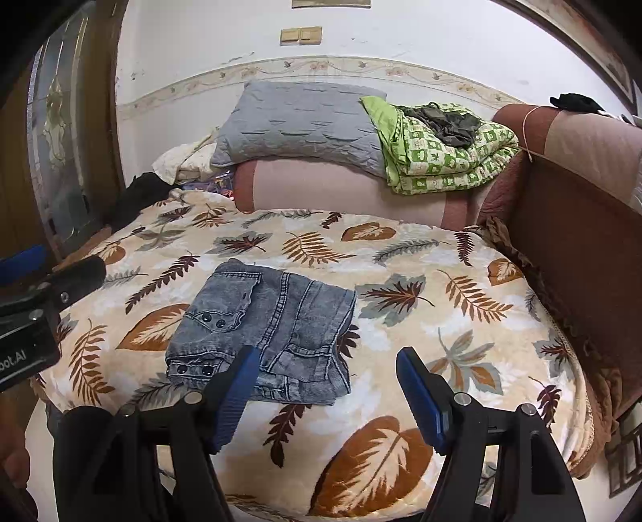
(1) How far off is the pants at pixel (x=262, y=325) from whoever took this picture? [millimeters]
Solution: 314mm.
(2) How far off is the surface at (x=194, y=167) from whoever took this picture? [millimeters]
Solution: 736mm.
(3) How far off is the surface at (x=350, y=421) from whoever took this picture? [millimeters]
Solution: 260mm.
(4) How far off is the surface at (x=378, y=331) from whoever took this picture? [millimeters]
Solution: 383mm.
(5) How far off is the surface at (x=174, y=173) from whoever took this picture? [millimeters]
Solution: 740mm.
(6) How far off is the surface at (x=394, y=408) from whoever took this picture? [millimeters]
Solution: 272mm.
